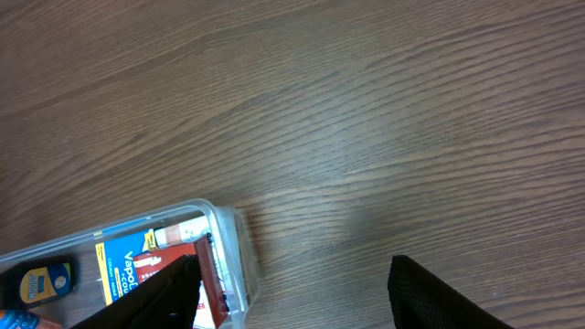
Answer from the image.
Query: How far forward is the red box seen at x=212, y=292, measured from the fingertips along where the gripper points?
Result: 13.4 cm
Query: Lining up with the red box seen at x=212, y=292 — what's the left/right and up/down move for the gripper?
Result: Left: 7.5 cm, down: 16.0 cm
